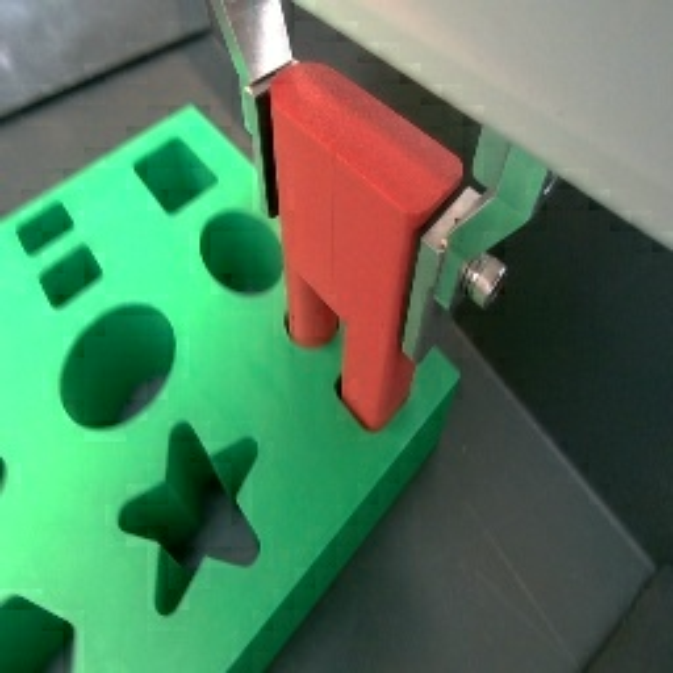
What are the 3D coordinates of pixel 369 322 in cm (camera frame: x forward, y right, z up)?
(13.9, 1.4, 0.4)

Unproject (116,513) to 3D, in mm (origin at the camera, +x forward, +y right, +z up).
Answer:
(161, -84, -53)

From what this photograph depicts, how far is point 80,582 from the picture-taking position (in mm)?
150

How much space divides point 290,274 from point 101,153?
0.27 m

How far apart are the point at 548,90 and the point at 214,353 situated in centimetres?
16.1

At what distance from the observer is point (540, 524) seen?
202 millimetres

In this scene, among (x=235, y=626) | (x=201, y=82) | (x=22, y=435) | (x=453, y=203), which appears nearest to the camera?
(x=453, y=203)

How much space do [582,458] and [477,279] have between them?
15.0 centimetres

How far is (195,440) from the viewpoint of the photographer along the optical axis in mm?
186

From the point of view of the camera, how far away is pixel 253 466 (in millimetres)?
170

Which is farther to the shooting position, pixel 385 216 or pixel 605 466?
pixel 605 466

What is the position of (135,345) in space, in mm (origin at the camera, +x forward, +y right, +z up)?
(230, -109, -4)

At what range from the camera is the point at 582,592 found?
0.19m

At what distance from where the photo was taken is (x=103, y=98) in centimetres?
38.4

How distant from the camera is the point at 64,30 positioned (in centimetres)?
38.2

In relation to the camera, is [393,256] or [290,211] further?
[290,211]

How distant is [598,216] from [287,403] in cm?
15.2

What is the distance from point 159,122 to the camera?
1.196 feet

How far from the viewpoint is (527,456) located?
0.22 metres

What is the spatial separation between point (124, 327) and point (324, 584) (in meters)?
0.14

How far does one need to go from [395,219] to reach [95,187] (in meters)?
0.22

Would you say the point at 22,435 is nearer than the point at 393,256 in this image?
No

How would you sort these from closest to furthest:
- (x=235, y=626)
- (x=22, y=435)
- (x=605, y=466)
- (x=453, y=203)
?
(x=453, y=203)
(x=235, y=626)
(x=22, y=435)
(x=605, y=466)
